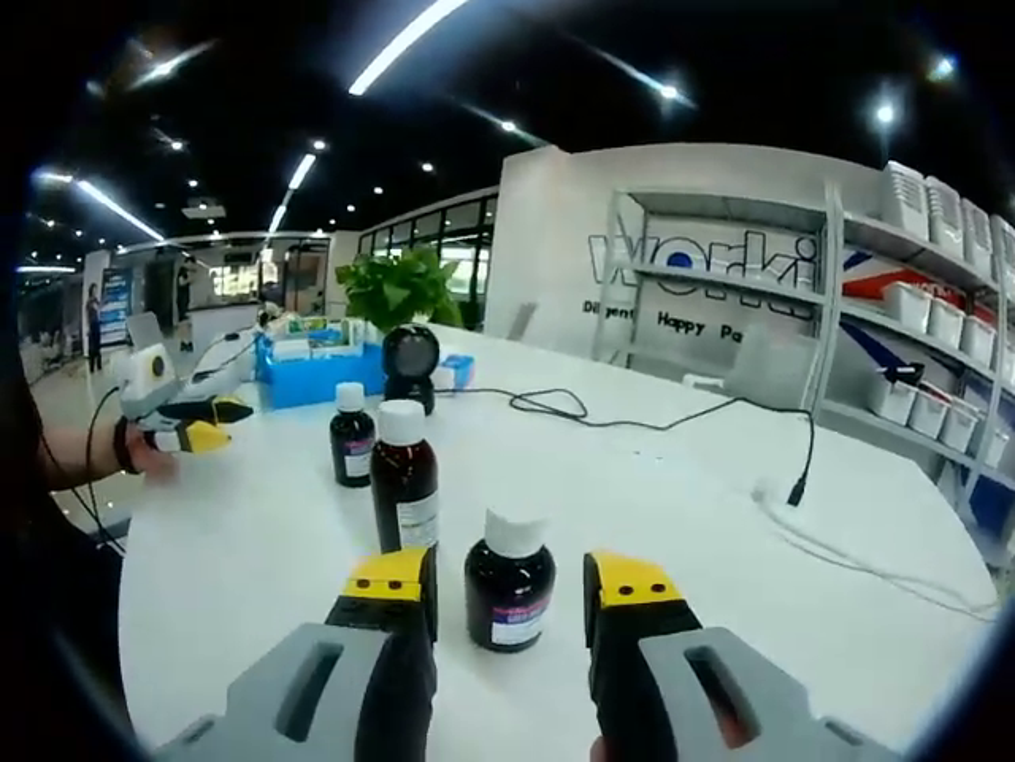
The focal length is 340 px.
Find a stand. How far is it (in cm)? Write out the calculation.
Pixel: (411, 367)
Edge pixels: (383, 364), (434, 370)
Size in the image = √((434 − 383)² + (370 − 364)²) = 51 px
Actual size ≈ 7.6 cm
Depth = focal length × actual size / size in the image = 340 × 7.6 / 51 = 50.7 cm
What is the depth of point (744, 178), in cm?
177.2
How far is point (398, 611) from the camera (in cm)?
6.6
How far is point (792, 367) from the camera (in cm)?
123.4
